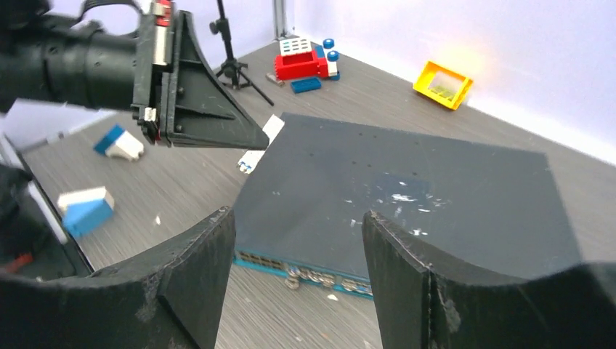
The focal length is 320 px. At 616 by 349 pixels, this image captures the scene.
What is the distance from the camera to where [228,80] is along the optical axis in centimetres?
71.5

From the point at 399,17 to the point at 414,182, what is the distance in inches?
16.85

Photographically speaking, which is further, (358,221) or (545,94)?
(545,94)

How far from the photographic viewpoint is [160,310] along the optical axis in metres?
0.07

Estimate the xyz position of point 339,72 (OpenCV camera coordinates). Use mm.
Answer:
(84, -253, 750)

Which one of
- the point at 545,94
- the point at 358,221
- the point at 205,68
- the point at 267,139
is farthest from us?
the point at 545,94

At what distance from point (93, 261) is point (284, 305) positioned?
265 millimetres

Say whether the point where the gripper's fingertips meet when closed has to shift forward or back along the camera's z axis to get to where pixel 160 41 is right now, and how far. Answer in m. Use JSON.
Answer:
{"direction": "forward", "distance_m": 0.069}

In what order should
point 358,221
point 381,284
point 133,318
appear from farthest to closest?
1. point 358,221
2. point 381,284
3. point 133,318

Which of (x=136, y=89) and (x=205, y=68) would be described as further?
(x=205, y=68)

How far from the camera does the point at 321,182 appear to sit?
1.495 feet

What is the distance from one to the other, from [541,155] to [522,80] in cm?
18.1

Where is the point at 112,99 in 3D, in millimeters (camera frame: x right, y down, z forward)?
(-138, -57, 225)

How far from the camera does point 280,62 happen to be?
71.9 centimetres

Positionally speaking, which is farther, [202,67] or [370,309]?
[370,309]

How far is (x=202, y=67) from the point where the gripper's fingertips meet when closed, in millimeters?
162

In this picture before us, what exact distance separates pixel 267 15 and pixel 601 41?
28.48 inches

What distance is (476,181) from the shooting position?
0.46 metres

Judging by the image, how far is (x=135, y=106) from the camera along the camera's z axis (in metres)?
0.21

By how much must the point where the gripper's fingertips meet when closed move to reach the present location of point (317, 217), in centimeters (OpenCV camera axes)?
(2.1, 3.3, 26.5)

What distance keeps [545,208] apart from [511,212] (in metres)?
0.05

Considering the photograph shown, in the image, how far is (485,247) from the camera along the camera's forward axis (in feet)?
1.25

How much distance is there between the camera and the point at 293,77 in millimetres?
724

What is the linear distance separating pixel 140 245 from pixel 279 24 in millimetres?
725

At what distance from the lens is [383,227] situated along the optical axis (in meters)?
0.11

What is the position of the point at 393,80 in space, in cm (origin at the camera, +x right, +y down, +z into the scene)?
(20.5, -22.6, 72.2)

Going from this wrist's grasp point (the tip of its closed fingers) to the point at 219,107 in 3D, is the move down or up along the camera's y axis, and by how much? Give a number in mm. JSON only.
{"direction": "up", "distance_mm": 75}
